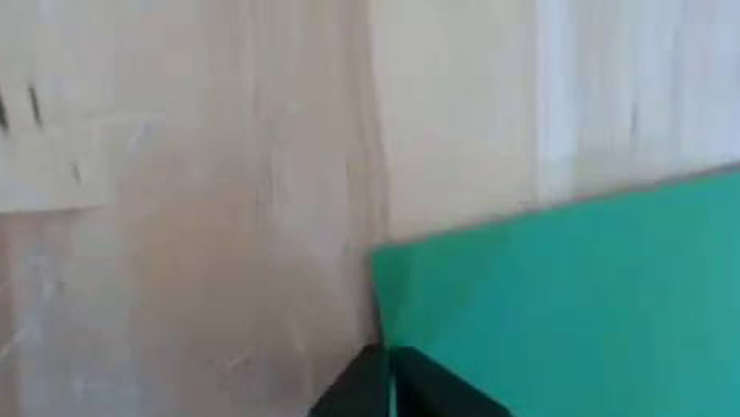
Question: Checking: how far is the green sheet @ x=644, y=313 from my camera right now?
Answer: Around 132mm.

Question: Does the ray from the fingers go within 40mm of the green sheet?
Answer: No

